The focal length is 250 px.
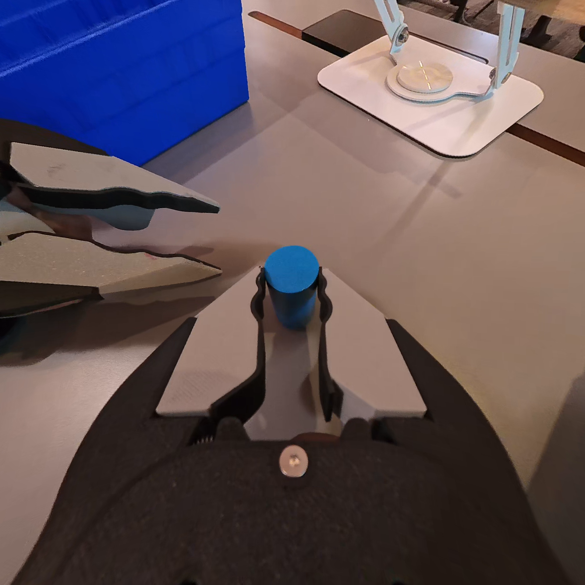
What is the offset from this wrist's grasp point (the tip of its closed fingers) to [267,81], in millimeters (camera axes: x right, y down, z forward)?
(-33, -267, 175)

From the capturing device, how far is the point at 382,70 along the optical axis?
31.5 cm

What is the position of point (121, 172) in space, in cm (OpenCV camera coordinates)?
(-9.8, -6.8, 14.0)

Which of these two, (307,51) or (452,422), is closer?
(452,422)

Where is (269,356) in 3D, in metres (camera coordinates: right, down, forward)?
(-0.017, 0.046, 0.178)

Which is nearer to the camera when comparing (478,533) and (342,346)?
(478,533)

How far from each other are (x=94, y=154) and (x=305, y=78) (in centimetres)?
30.9

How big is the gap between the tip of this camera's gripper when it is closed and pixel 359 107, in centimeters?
25.7

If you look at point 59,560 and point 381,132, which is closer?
point 59,560

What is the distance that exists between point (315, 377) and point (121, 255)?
0.452ft

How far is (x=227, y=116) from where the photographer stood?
301 millimetres

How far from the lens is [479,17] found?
6.131 ft

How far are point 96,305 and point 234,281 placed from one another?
0.378 feet

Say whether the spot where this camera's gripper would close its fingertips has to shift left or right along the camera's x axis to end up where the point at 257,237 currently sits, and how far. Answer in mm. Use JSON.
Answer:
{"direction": "left", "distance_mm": 32}

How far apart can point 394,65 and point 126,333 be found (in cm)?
43.7

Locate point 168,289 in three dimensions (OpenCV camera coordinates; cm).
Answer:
(-10.4, -0.2, 20.6)

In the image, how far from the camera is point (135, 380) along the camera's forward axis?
0.230 ft

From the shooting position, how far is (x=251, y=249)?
0.715 feet

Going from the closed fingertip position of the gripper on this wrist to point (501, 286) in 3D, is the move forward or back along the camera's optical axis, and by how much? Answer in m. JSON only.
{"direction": "forward", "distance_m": 0.036}

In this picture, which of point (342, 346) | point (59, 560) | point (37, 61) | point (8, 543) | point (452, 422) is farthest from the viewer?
point (37, 61)

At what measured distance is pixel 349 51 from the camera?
13.78 inches

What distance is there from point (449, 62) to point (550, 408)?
39.8cm

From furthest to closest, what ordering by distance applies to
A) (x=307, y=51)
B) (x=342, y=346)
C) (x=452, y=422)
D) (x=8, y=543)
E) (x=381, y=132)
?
(x=307, y=51) → (x=381, y=132) → (x=8, y=543) → (x=342, y=346) → (x=452, y=422)

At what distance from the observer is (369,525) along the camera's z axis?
0.042m

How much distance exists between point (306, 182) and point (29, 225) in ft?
0.678

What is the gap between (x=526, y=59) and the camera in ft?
1.024

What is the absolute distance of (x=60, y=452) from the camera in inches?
6.28
